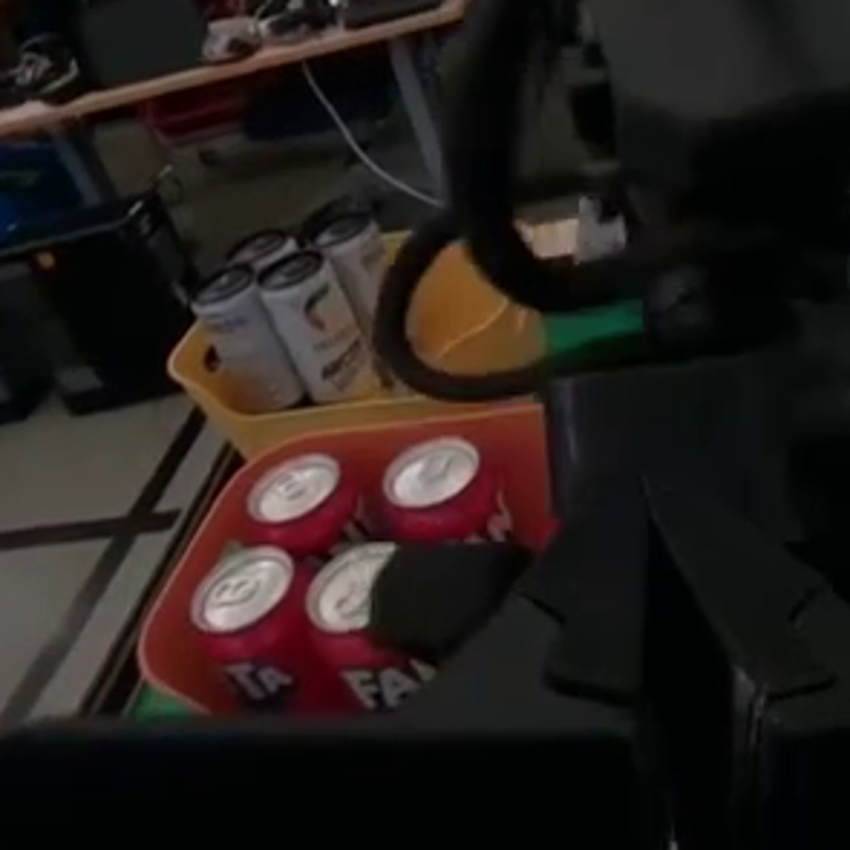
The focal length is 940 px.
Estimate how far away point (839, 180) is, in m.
0.182
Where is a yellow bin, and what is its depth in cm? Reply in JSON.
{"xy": [479, 335], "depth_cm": 65.4}
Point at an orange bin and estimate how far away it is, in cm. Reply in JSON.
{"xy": [505, 430], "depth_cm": 55.5}
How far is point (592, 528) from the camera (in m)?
0.088
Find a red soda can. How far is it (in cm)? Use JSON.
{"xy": [439, 494], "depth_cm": 50.2}
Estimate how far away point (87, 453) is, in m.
2.555
